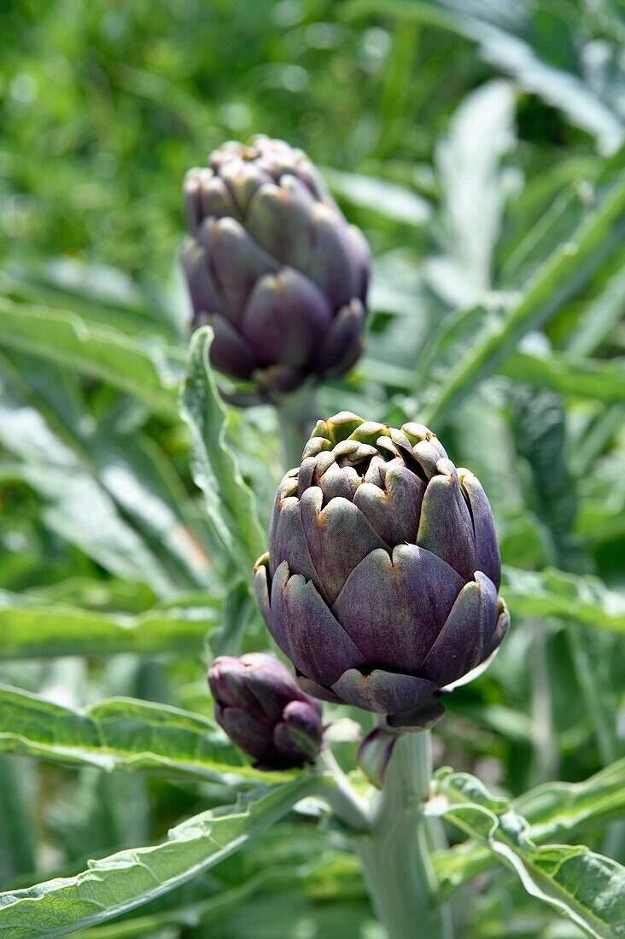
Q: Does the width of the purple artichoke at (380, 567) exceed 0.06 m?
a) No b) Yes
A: b) Yes
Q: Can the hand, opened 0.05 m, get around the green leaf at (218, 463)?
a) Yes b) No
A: a) Yes
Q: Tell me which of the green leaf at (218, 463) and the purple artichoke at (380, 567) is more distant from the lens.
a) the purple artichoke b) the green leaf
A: b) the green leaf
